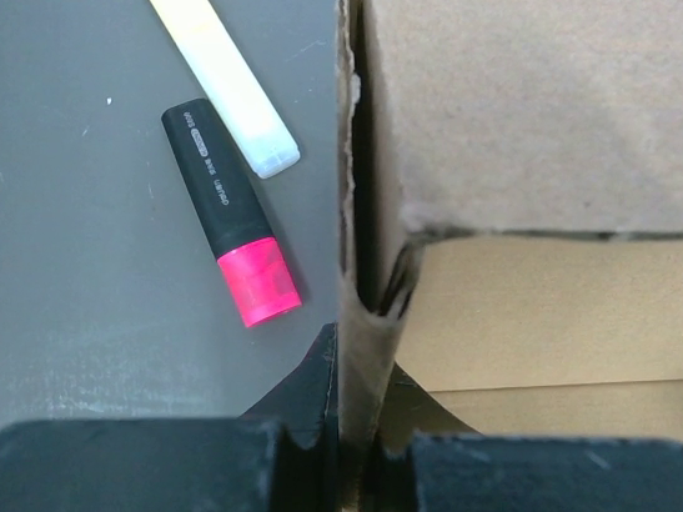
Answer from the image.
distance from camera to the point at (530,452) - 1.3 inches
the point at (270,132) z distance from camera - 8.8 inches
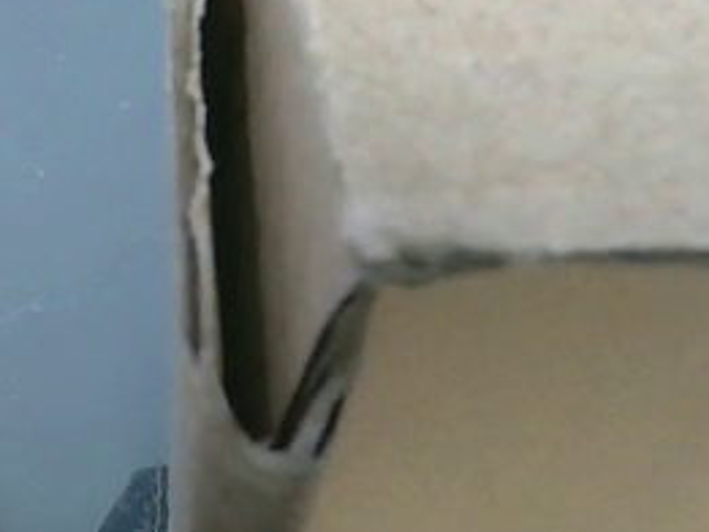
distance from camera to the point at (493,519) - 7.7 inches
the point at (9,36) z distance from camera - 12.2 inches
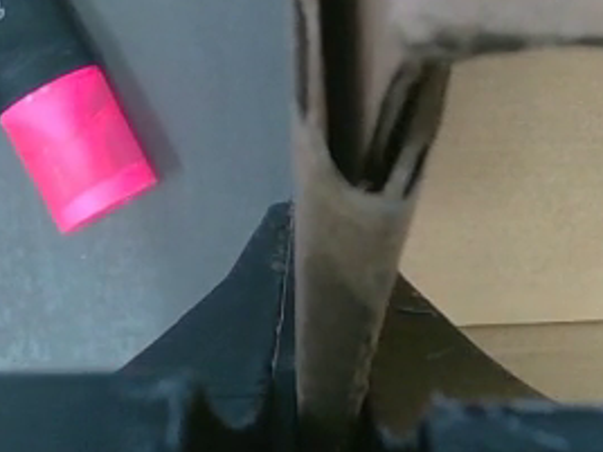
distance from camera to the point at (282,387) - 3.1 inches
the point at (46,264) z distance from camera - 8.8 inches
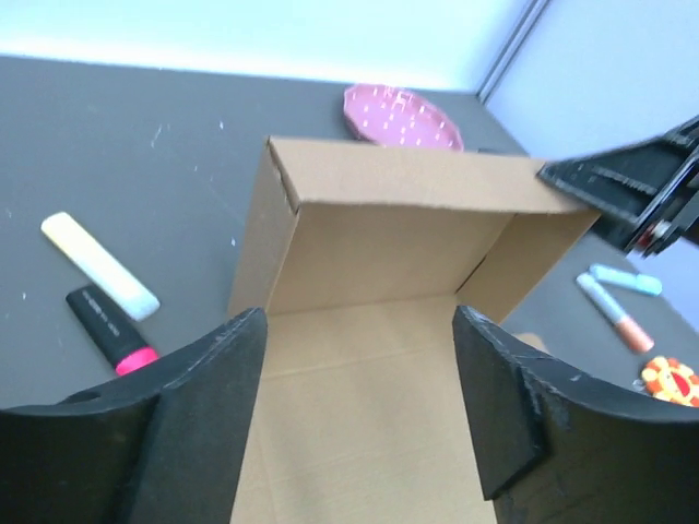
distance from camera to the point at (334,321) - 15.6 inches
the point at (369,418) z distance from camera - 13.7 inches
